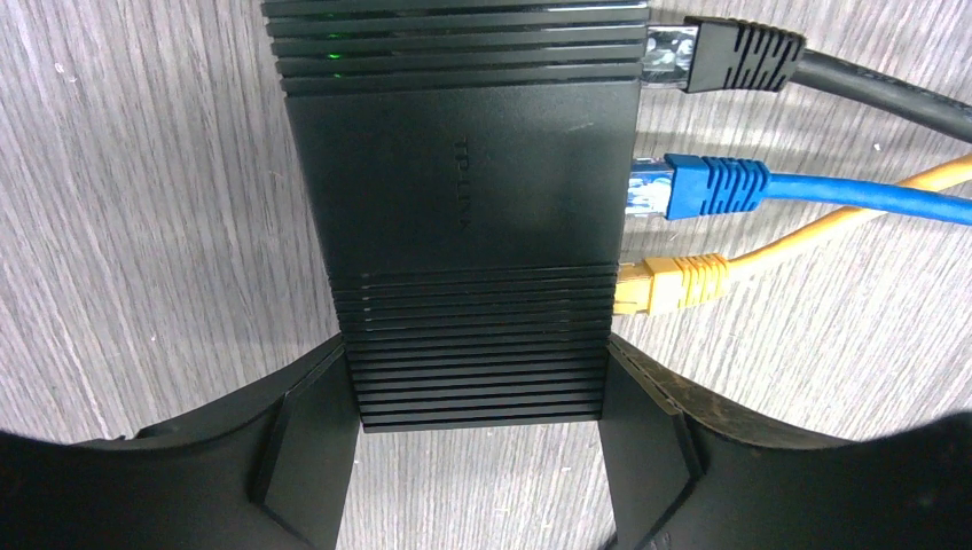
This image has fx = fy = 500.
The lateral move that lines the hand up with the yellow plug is 0.050 meters right.
